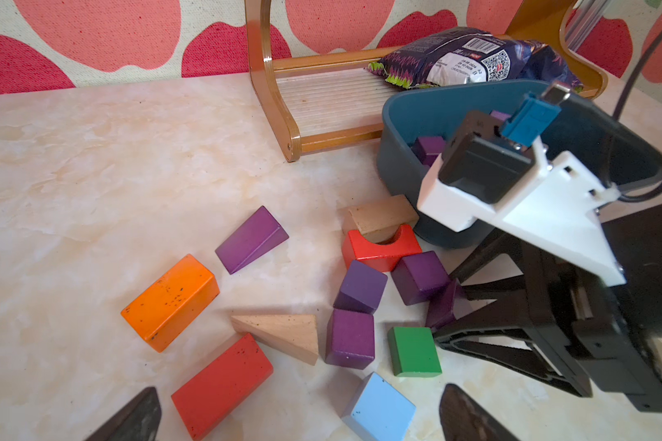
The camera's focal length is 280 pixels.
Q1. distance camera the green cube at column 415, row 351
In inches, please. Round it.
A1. 8 inches.

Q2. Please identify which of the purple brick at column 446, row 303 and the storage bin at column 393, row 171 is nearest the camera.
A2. The purple brick.

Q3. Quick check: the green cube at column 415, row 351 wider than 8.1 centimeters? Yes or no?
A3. No.

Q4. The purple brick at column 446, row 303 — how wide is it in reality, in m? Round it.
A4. 0.03 meters.

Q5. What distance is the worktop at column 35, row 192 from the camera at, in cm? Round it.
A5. 27 centimeters.

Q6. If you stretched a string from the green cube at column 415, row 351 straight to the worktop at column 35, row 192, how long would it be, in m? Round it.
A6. 0.37 meters.

